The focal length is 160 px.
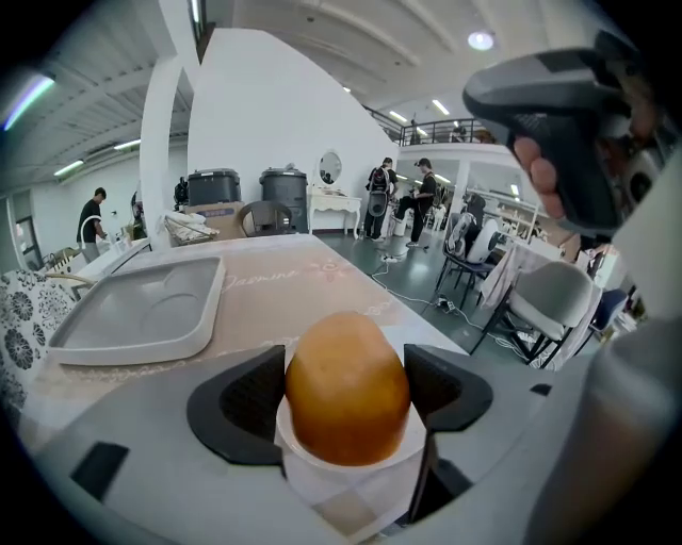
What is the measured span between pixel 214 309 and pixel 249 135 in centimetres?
256.0

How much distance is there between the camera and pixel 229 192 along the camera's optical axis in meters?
1.342

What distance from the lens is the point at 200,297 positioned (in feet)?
0.593

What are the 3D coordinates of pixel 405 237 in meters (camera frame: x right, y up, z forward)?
(1.405, 0.754, 3.481)

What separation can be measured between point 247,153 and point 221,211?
1.112m

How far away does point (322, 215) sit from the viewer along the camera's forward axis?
2.795 m

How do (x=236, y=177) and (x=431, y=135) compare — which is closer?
(x=236, y=177)

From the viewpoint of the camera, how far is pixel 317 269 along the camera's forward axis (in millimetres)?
316

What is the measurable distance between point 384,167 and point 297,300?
9.554 ft

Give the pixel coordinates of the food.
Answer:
[346,382]

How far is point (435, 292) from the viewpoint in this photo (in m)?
1.480

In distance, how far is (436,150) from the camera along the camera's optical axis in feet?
11.829

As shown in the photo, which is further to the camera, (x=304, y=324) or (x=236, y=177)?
(x=236, y=177)

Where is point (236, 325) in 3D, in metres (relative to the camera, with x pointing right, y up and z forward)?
(-0.131, -0.066, 0.169)

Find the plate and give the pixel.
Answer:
(139, 314)

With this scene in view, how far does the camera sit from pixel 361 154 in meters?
2.641

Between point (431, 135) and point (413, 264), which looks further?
point (431, 135)

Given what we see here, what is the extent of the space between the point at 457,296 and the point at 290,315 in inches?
70.22

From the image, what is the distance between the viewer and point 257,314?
191mm
